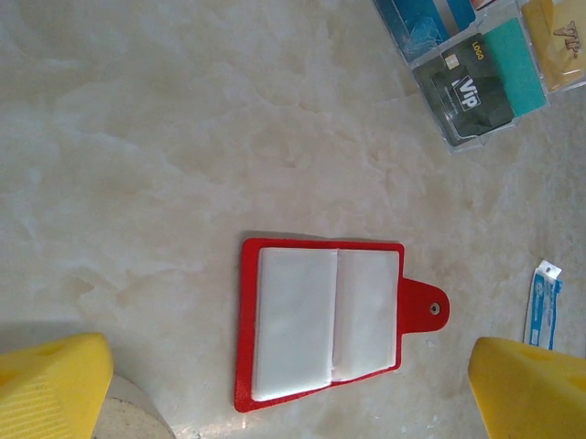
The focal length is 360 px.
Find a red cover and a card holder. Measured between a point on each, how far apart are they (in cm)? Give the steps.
Red cover: pixel (424, 305), depth: about 29.5 cm
Card holder: pixel (330, 306), depth: about 25.2 cm
Gap across the image: about 8.3 cm
Depth gap = 29.5 - 25.2 = 4.3 cm
Straight-line distance = sqrt(gap across the image^2 + depth gap^2) = sqrt(8.3^2 + 4.3^2) = 9.3 cm
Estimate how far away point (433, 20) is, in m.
0.296
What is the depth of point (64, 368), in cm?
7.6
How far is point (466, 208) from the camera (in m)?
0.378
